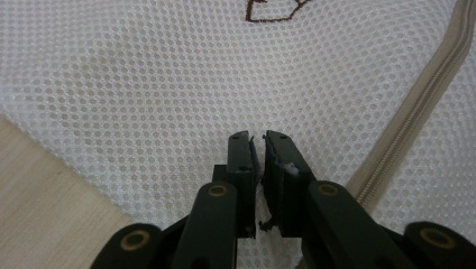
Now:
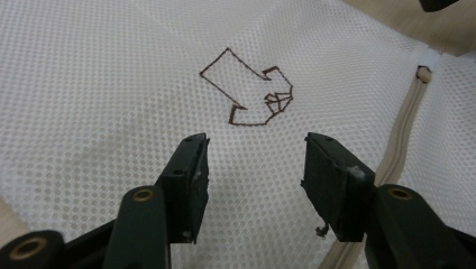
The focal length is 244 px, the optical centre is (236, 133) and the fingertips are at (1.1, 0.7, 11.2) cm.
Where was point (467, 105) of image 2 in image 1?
out of view
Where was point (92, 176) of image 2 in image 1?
[97, 90]
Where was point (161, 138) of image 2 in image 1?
[168, 42]
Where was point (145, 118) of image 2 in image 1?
[146, 18]
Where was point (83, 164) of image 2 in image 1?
[84, 76]
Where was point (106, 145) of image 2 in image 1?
[105, 53]
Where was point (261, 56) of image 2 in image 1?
out of view
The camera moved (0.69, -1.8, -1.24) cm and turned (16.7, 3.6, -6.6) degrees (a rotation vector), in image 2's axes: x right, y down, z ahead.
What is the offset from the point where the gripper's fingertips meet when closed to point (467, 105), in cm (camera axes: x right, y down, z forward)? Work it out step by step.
Match in image 1: out of view, so can't triangulate
Estimated depth ~ 18.2 cm
Right of the camera ~ 17.4 cm
Down from the camera ~ -2.1 cm
From the fingertips = (right, down, depth) - fingertips = (17.4, -2.1, 18.2) - (1.1, 0.7, 11.2) = (16.3, -2.8, 7.0) cm
Would closing now pinch that exact spot? no
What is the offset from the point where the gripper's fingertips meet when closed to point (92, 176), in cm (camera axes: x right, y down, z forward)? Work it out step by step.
Match in image 1: (97, 90)
Lens distortion: small
Corrected for the turn = (97, 90) rotated by (-16.7, -3.6, 6.6) degrees = (81, 144)
Disparity in y = 144 - 176 = -32 px
Pixels from centre = 144 - 133 = 11 px
Depth = (focal length * move down - pixels from centre * move ahead) / disparity = (244 * (-1.8) - 11 * (-1.24)) / (-32) = (-439.2 - (-13.64)) / (-32) = -425.56 / (-32) = 13.3 cm
Right of the camera = (x - centre x) * depth / focal length = (92 - 236) * 13.3 / 244 = -7.8 cm
Down from the camera = (y - centre y) * depth / focal length = (176 - 133) * 13.3 / 244 = 2.3 cm
From the fingertips = (right, down, depth) - fingertips = (-7.8, 2.3, 13.3) - (1.1, 0.7, 11.2) = (-8.9, 1.6, 2.1) cm
Would closing now pinch that exact spot? no
